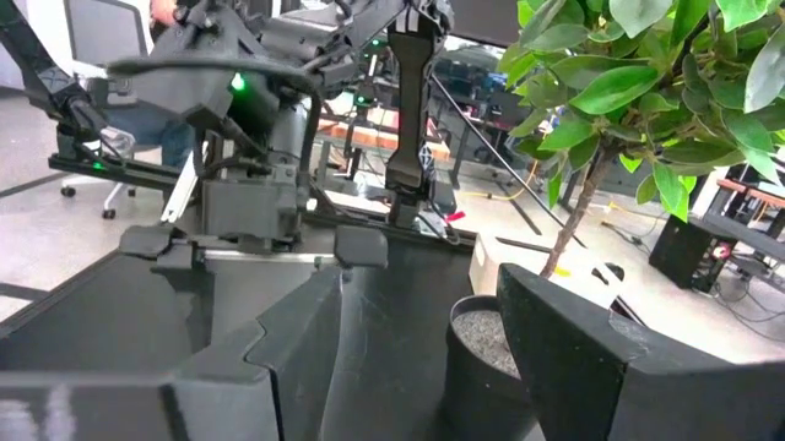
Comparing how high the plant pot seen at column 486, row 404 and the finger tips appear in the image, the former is lower.
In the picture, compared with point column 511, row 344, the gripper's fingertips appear higher.
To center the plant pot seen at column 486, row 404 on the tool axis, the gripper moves 68 mm right and 199 mm down.
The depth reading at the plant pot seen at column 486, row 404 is 323 mm.
